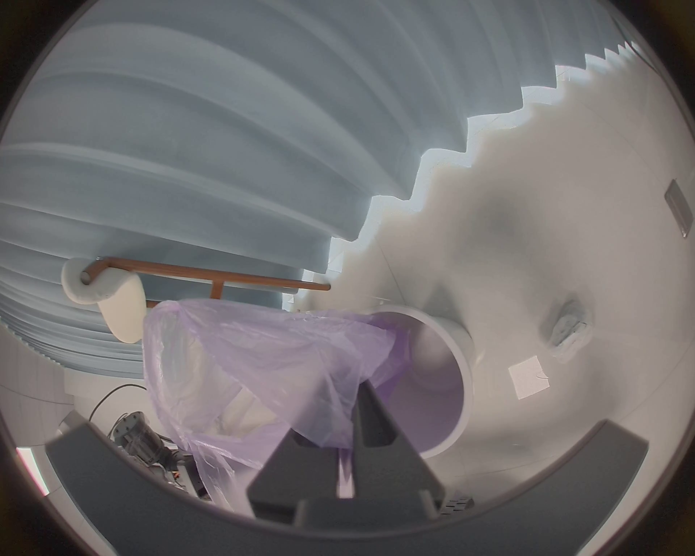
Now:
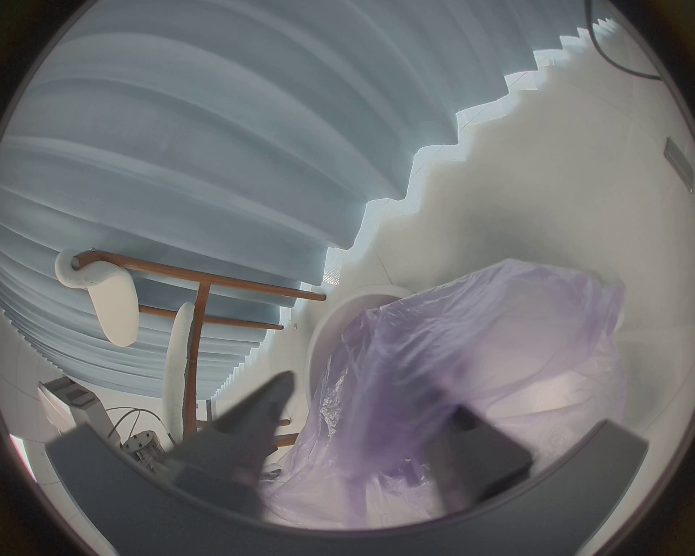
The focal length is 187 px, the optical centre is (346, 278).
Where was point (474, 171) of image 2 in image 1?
[478, 180]
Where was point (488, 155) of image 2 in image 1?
[493, 165]
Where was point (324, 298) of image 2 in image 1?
[328, 287]
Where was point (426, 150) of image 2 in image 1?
[434, 152]
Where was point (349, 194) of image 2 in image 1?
[356, 190]
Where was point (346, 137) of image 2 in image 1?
[362, 143]
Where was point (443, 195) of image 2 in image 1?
[446, 199]
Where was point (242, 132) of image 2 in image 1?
[253, 130]
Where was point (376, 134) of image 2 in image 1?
[389, 138]
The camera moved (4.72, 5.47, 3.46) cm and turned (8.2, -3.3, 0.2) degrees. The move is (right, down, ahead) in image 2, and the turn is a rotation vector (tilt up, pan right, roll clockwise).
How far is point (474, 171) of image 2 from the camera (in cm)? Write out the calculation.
In image 1: (478, 180)
Lens distortion: too large to triangulate
Estimated depth ≈ 32.6 cm
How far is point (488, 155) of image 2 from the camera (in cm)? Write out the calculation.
In image 1: (493, 165)
Lens distortion: too large to triangulate
Estimated depth ≈ 30.1 cm
